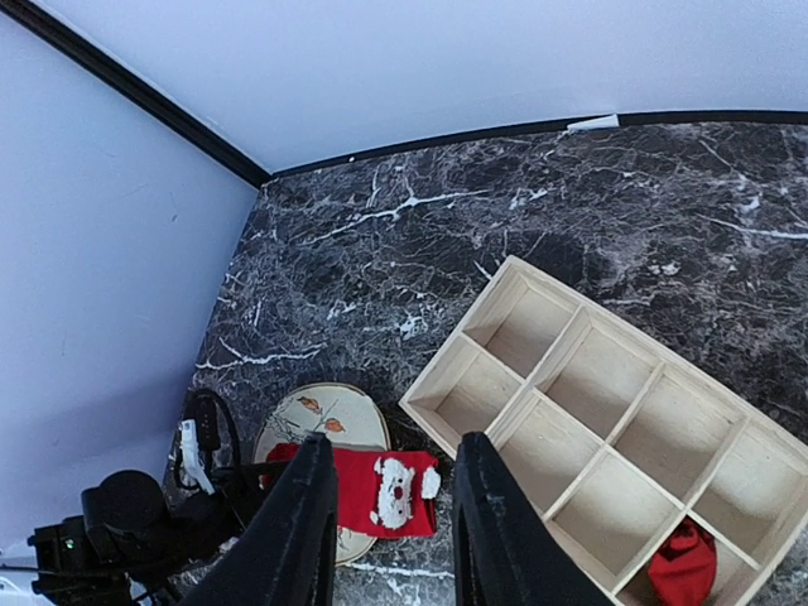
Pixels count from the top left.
The gap between the jaw tips and the red fabric sock at 360,482 is about 33.0 cm.
